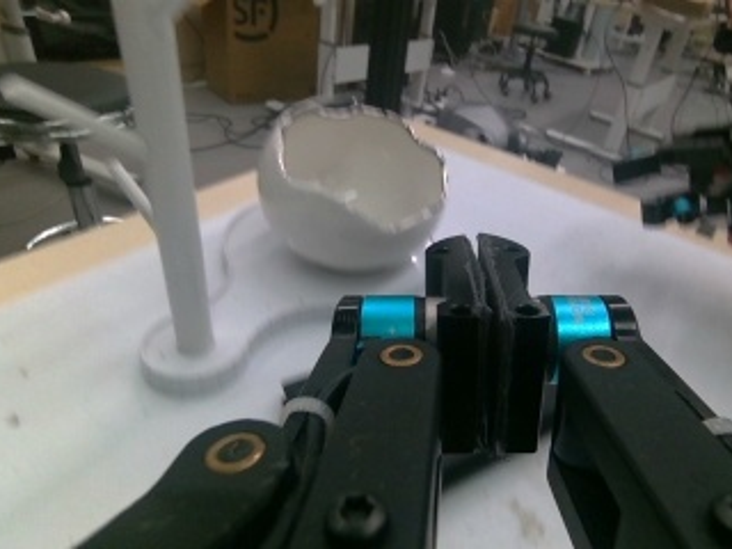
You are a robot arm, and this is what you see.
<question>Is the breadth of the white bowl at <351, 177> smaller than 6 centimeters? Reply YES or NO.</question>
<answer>NO</answer>
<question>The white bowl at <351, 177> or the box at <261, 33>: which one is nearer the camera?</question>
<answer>The white bowl</answer>
